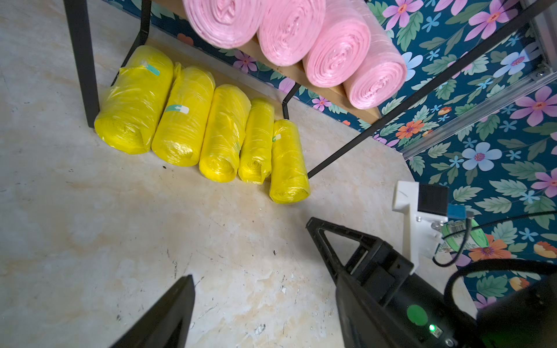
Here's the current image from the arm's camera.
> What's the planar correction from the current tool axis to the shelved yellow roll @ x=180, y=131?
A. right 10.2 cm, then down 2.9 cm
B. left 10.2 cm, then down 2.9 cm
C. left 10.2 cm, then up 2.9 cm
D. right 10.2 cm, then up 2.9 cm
C
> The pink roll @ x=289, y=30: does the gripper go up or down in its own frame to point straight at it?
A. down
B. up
B
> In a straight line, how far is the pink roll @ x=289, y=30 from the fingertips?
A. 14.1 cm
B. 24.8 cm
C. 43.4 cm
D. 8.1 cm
A
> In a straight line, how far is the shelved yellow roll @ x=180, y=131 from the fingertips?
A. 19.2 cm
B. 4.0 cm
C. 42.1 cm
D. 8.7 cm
A
